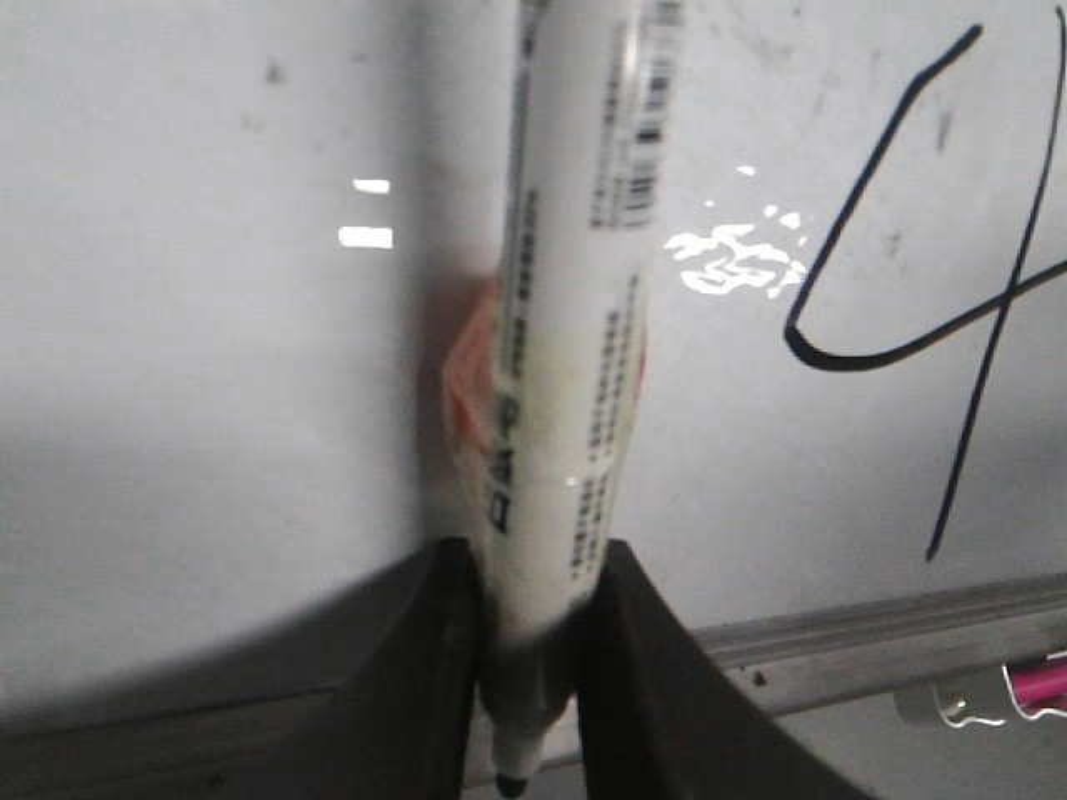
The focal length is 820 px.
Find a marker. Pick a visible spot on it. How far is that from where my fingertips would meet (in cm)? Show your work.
Where the fingertips would meet: pixel (531, 600), depth ≈ 11.6 cm
Marker: pixel (594, 79), depth ≈ 7.6 cm
Forward = object depth - fingertip depth = 7.6 - 11.6 = -4.0 cm
Right of the fingertips ≈ 0.6 cm
Down from the fingertips ≈ -5.9 cm
Total distance = √(forward² + right² + down²) = √((-4.0)² + 0.6² + (-5.9)²) = 7.2 cm
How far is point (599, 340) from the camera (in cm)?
8.7
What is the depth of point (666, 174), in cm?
12.0
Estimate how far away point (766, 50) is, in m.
0.120
